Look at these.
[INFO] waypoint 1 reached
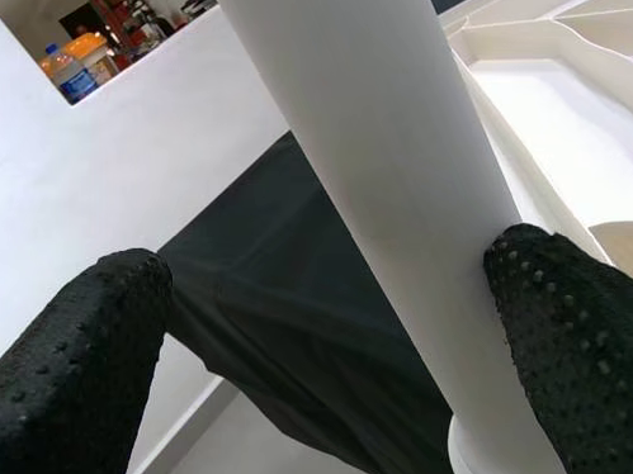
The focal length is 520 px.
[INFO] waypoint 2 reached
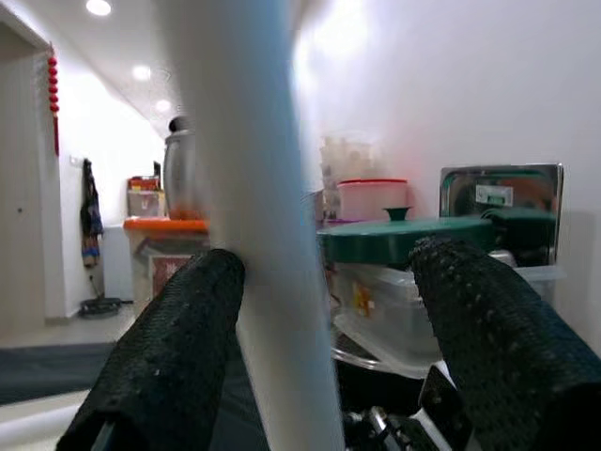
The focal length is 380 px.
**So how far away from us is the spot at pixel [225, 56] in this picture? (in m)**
0.081 metres

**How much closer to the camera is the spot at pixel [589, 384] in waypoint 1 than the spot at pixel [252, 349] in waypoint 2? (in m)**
0.039 metres

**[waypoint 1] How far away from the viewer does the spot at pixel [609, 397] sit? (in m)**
0.067 metres

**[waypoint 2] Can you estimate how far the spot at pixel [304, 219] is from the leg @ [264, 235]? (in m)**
0.011 metres

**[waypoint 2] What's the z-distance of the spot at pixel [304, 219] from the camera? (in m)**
0.101 metres

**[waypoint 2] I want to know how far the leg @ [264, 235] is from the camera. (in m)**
0.097 metres

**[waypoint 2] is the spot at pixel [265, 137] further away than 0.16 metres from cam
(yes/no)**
no

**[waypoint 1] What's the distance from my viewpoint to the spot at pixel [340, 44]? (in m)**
0.086 metres

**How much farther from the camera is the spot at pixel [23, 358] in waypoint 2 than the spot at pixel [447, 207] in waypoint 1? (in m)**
0.725 metres

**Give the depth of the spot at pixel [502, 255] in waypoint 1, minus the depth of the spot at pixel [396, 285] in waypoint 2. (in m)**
-0.548 metres

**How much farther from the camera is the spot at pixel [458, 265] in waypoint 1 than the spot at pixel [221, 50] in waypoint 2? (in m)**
0.023 metres

